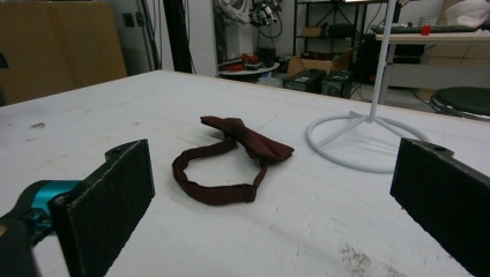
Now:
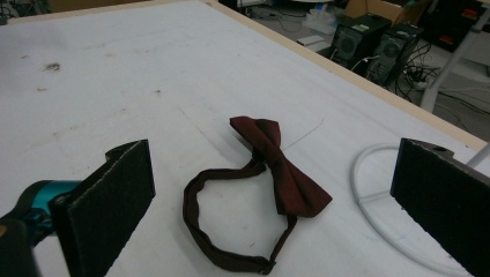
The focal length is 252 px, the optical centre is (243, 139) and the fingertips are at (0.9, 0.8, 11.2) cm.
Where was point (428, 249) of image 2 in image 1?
[376, 164]
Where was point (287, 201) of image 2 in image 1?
[256, 148]
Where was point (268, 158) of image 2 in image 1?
[237, 135]
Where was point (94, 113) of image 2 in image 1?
[82, 144]
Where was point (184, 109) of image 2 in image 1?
[161, 128]
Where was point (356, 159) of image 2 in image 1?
[308, 128]
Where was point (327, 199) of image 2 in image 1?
[290, 149]
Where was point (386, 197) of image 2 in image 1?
[335, 139]
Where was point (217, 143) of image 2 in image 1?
[194, 141]
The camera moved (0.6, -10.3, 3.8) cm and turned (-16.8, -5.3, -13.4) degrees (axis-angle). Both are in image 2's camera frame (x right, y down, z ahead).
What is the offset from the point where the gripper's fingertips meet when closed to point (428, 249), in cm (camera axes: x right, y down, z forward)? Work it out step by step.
In image 1: (376, 164)
Lens distortion: small
Without the rotation = (376, 164) rotated by (16.8, 5.3, 13.4) degrees = (405, 124)
Parallax in y = 124 - 249 = -125 px
Pixels from centre = 124 - 139 = -15 px
Depth = (focal length * move down - pixels from centre * move ahead) / parallax = (252 * (-10.3) - (-15) * 3.8) / (-125) = (-2595.6 - (-57)) / (-125) = -2538.6 / (-125) = 20.3 cm
Right of the camera ≈ 15.0 cm
Down from the camera ≈ 9.1 cm
Offset = (right, down, depth) - fingertips = (15.0, 9.1, 20.3) - (0.9, 0.8, 11.2) = (14.1, 8.3, 9.1) cm
Would the fingertips close on that exact spot? no
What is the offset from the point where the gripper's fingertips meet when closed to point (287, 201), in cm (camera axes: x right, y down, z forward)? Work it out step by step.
In image 1: (256, 148)
Lens distortion: small
Without the rotation = (256, 148) rotated by (16.8, 5.3, 13.4) degrees = (287, 79)
Parallax in y = 79 - 201 = -122 px
Pixels from centre = 79 - 139 = -60 px
Depth = (focal length * move down - pixels from centre * move ahead) / parallax = (252 * (-10.3) - (-60) * 3.8) / (-122) = (-2595.6 - (-228)) / (-122) = -2367.6 / (-122) = 19.4 cm
Right of the camera = (x - centre x) * depth / focal length = (287 - 243) * 19.4 / 252 = 3.4 cm
Down from the camera = (y - centre y) * depth / focal length = (201 - 139) * 19.4 / 252 = 4.8 cm
Offset = (right, down, depth) - fingertips = (3.4, 4.8, 19.4) - (0.9, 0.8, 11.2) = (2.5, 4.0, 8.2) cm
Would the fingertips close on that exact spot? no
